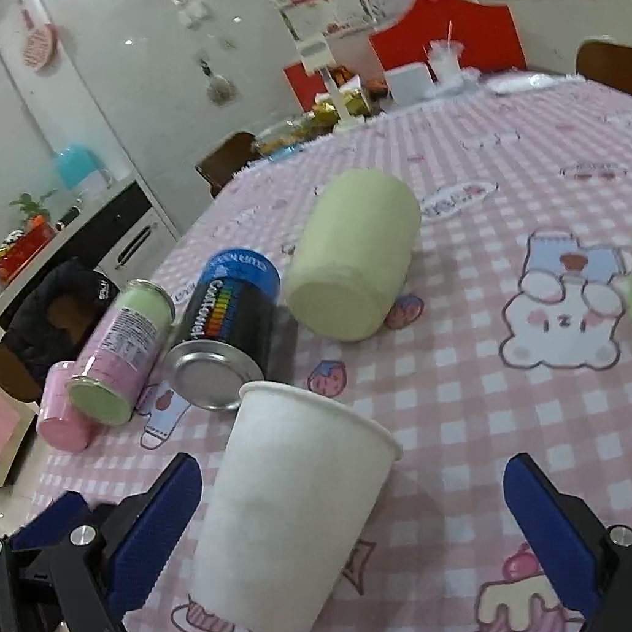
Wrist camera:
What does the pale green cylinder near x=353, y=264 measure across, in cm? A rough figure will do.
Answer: Approximately 7 cm.
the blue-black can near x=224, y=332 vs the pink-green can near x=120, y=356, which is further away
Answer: The pink-green can.
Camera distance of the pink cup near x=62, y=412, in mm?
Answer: Approximately 263 mm.
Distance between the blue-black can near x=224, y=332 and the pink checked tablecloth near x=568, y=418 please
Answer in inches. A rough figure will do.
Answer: Approximately 7 in.
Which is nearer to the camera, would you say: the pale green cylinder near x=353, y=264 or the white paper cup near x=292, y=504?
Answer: The white paper cup.
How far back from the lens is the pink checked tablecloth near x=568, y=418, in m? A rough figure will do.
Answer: Approximately 0.15 m.
